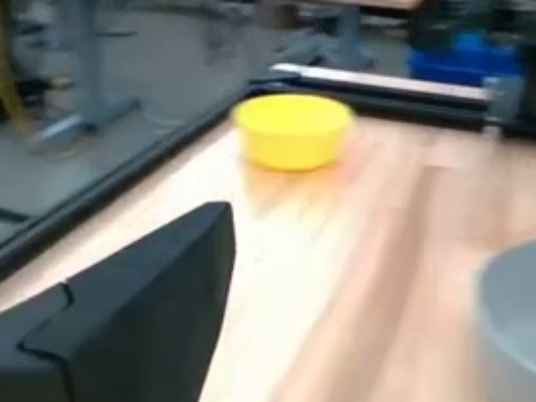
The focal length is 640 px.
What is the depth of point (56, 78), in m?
2.988
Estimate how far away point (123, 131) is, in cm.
269.9
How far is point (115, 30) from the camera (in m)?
4.190
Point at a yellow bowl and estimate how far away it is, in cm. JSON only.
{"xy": [287, 145], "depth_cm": 62.0}
